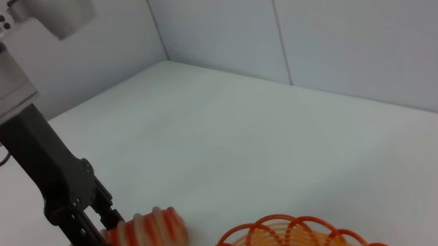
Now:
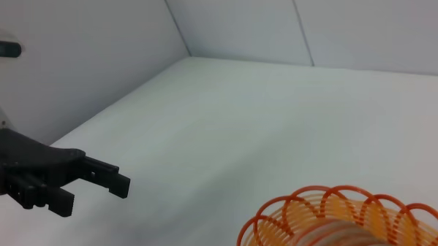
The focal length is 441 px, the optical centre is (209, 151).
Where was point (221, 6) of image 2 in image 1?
[204, 14]
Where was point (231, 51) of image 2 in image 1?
[211, 60]
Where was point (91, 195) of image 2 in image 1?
hidden
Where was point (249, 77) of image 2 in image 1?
[227, 89]
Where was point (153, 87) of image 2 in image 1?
[128, 89]
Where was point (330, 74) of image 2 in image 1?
[307, 95]
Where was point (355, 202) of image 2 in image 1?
[320, 235]
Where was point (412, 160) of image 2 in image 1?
[380, 193]
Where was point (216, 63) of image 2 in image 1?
[195, 70]
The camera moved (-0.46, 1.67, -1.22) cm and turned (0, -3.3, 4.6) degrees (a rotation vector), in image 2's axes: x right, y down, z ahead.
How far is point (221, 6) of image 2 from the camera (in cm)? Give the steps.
In image 1: (204, 14)
Lens distortion: small
With the camera's turn undone = (204, 14) rotated by (0, 3.3, -4.6) degrees = (218, 14)
Parallax in y = 14 - 6 = 8 px, too small to triangulate
Estimated depth ≈ 78.4 cm
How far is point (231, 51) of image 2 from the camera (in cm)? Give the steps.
In image 1: (211, 60)
Lens distortion: small
With the camera's turn undone = (211, 60) rotated by (0, 3.3, -4.6) degrees = (229, 59)
Parallax in y = 59 - 51 = 8 px, too small to triangulate
Estimated depth ≈ 84.4 cm
